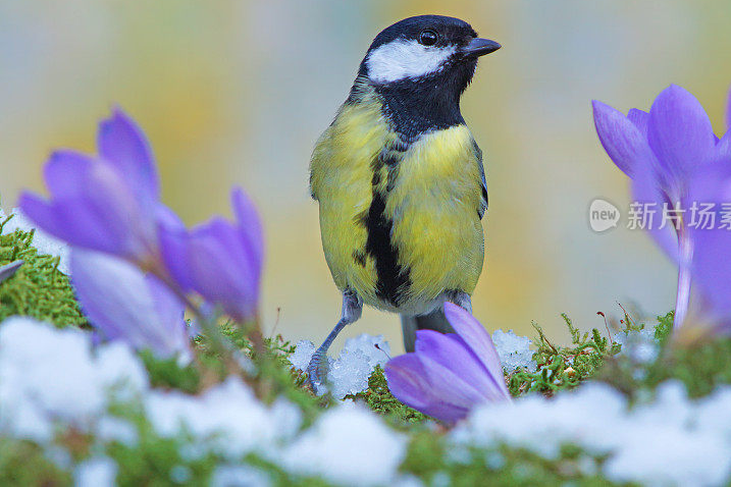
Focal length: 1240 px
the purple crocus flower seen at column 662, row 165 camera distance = 34 cm.
